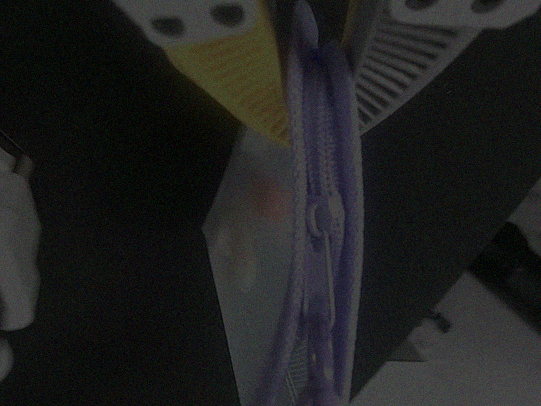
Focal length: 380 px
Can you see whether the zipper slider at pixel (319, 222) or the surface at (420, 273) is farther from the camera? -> The surface at (420, 273)
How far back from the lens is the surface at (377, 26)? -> 8.1 centimeters
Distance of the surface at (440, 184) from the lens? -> 42.5 centimeters
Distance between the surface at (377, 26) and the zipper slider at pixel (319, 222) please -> 4.6 centimeters
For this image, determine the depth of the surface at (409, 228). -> 44.6 centimeters
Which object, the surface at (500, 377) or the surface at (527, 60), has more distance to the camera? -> The surface at (500, 377)
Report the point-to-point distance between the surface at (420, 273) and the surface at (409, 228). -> 9.3 centimeters
